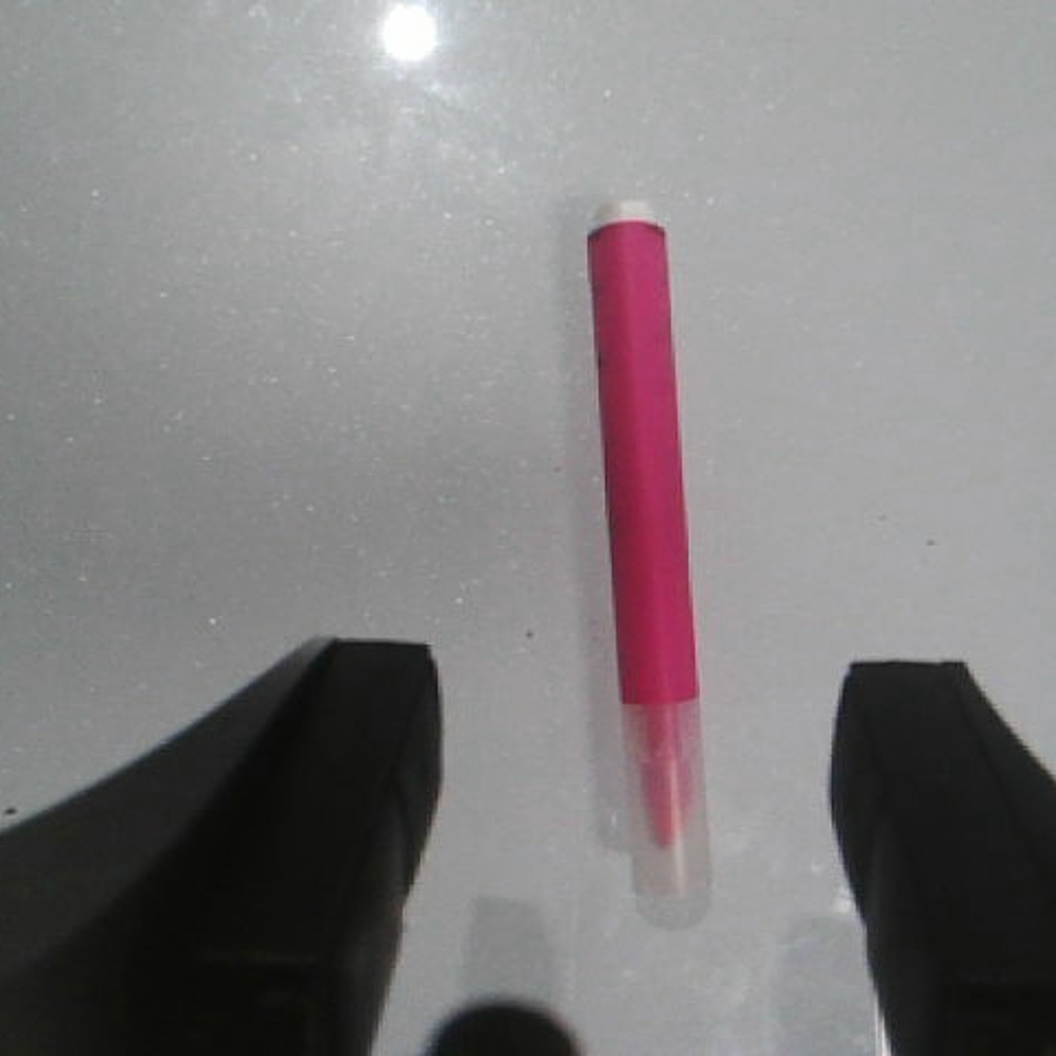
the pink marker at pixel x=641, y=452 width, estimated (cm) = 1.4
the pink marker at pixel x=641, y=452 distance to camera (cm) = 20.7
the pink marker at pixel x=641, y=452 span (cm) = 13.6
